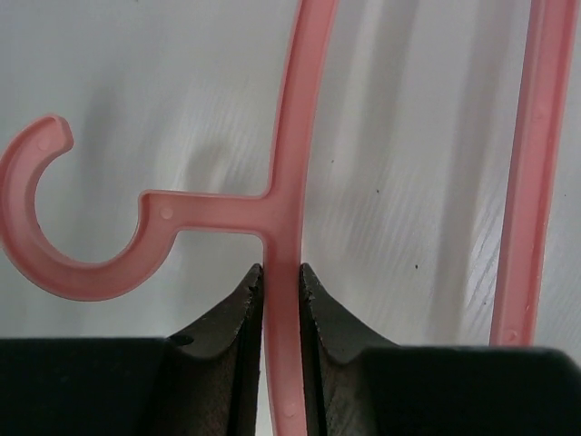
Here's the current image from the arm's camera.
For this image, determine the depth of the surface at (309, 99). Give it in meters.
Roughly 0.182 meters from the viewpoint.
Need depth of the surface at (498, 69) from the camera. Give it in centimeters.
Roughly 17.3 centimeters.
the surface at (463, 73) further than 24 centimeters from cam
No
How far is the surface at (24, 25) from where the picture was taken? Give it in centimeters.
Somewhere near 22.8 centimeters.
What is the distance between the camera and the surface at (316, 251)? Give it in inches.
Close to 8.2 inches.
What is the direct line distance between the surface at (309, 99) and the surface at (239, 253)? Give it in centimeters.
~9.9 centimeters
